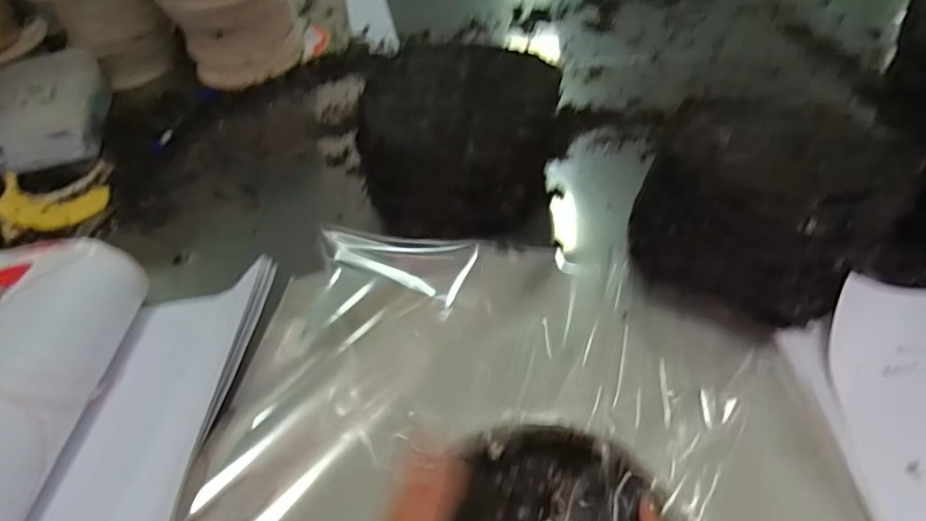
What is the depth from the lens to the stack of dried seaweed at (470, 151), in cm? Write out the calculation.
Edge pixels: (355, 140), (550, 140)
Real size across the line of sight ≈ 20.5 cm
Size in the image = 550 - 355 = 195 px
Focal length ≈ 590 px
Distance = focal length × real size / size in the image = 590 × 20.5 / 195 = 62.0 cm
